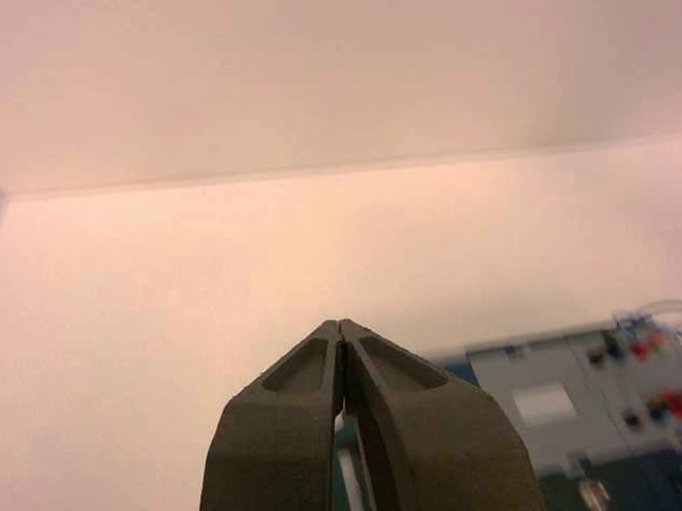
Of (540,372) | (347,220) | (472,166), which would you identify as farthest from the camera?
(472,166)

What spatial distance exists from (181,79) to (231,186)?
178mm

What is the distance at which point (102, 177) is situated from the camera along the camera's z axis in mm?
587

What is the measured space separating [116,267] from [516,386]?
1.522ft

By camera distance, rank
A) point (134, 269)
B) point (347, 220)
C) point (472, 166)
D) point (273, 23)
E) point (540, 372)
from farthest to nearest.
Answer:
point (472, 166), point (347, 220), point (134, 269), point (273, 23), point (540, 372)

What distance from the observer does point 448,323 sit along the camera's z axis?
0.542 m

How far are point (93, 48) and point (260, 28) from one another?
0.178m

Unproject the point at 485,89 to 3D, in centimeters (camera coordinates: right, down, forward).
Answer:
(19.0, -22.0, 62.5)

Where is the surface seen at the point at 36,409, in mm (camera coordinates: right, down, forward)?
(-305, 155, 437)

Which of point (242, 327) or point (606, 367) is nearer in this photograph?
point (606, 367)

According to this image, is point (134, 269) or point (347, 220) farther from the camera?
point (347, 220)

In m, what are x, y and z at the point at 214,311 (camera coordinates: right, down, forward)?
(-0.147, 0.065, 0.526)

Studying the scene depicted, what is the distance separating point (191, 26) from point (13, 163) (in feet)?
0.945

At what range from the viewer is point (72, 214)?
0.602 metres

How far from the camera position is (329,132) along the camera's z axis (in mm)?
617

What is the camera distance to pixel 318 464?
2.28 inches

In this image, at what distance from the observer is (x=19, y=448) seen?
0.412 m

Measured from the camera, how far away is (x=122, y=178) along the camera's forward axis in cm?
59.4

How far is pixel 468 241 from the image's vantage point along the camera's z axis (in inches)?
24.69

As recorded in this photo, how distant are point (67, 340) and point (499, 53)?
615mm

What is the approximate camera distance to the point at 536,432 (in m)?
0.385

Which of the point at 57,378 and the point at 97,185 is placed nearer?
the point at 57,378

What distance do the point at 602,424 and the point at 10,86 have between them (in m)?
0.666
